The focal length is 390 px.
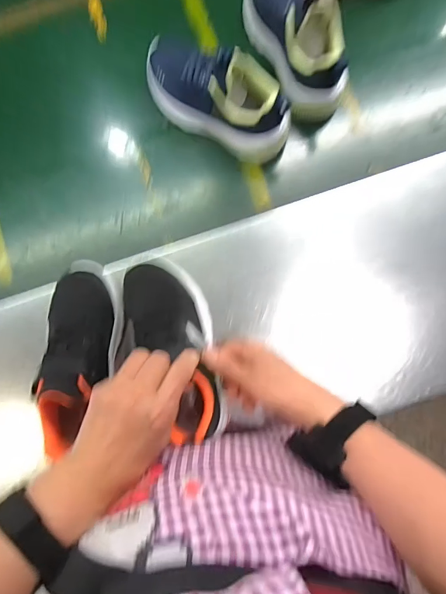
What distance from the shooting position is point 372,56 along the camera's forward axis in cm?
51.2

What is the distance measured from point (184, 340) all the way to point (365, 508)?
21.4 centimetres

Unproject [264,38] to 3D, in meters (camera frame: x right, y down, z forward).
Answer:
(0.053, -0.328, 0.493)

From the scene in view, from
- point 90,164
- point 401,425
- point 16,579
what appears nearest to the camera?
point 16,579

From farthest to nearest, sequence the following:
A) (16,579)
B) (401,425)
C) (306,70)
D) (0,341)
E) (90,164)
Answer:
(401,425) → (90,164) → (0,341) → (306,70) → (16,579)

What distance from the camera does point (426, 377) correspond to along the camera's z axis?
3.893 feet

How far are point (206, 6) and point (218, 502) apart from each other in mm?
583

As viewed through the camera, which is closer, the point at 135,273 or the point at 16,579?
the point at 16,579

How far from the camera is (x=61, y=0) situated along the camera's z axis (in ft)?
1.801

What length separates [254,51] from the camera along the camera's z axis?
0.511 meters

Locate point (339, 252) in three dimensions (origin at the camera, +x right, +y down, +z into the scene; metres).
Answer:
(0.374, -0.142, 1.248)

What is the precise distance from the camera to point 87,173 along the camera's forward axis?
0.533m

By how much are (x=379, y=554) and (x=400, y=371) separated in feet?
3.417

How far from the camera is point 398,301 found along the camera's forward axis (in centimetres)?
120.8

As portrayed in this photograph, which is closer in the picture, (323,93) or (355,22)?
(323,93)

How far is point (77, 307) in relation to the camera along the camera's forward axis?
40.9 centimetres

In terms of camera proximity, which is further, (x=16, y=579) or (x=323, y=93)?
(x=323, y=93)

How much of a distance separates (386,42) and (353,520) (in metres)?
0.561

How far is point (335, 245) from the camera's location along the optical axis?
1237 millimetres

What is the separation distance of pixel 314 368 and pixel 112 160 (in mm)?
1015

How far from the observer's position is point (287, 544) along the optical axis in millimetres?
256

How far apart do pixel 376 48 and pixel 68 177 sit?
446mm

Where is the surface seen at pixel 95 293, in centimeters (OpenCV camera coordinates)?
(-13.4, -0.4, 40.7)
